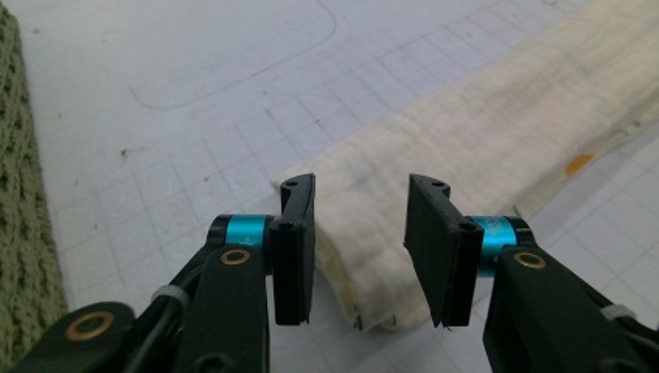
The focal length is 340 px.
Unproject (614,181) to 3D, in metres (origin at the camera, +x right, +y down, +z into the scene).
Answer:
(0.140, -0.003, 0.164)

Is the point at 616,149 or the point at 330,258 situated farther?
the point at 616,149

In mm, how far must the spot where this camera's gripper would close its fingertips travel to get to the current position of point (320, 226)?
28

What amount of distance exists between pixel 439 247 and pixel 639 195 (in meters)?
0.146

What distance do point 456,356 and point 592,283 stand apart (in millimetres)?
67

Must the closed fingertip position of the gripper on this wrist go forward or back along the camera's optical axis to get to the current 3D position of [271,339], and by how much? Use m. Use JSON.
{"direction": "forward", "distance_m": 0.019}

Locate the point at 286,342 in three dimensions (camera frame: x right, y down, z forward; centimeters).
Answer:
(-1.7, 6.1, 13.1)

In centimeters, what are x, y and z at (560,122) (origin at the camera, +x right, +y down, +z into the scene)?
(12.0, -3.3, 17.4)

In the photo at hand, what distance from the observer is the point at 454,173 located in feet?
0.528

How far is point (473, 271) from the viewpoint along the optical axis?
7.4 cm

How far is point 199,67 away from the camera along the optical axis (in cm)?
21.7

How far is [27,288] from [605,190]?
250 mm

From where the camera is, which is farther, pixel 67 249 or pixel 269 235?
pixel 67 249

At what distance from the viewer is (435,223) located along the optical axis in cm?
8.3

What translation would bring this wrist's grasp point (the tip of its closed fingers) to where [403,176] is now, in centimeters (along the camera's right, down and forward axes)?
(2.4, -1.2, 4.2)

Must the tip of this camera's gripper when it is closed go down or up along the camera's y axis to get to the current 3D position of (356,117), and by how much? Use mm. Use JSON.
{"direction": "up", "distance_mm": 46}

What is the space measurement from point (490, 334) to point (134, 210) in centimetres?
16.1

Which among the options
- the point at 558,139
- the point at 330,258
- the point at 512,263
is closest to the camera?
the point at 512,263

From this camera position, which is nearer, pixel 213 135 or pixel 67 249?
pixel 67 249

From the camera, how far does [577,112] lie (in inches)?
6.94

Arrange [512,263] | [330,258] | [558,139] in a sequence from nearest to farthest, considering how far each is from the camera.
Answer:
[512,263] → [330,258] → [558,139]

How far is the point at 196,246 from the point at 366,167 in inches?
3.39

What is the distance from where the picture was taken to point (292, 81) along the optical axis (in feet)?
0.680

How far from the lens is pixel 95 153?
0.184 metres

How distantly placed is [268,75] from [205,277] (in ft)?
0.571

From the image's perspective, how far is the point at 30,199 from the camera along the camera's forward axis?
15.5 centimetres

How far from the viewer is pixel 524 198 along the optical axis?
0.161 metres
